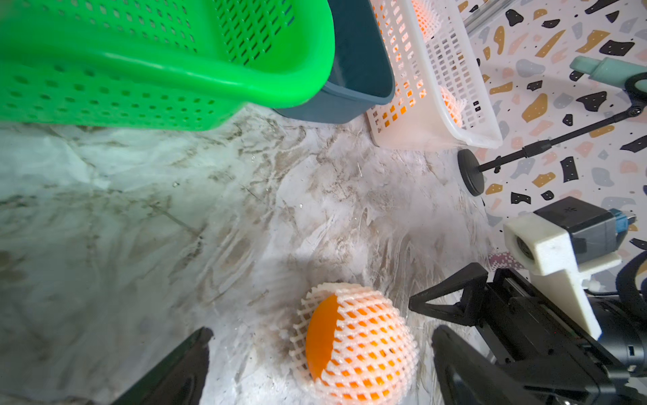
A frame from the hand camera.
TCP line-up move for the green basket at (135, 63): left 56 mm and up 94 mm
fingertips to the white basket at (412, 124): right 107 mm, up 53 mm and forward 213 mm
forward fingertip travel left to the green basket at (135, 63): 18 mm
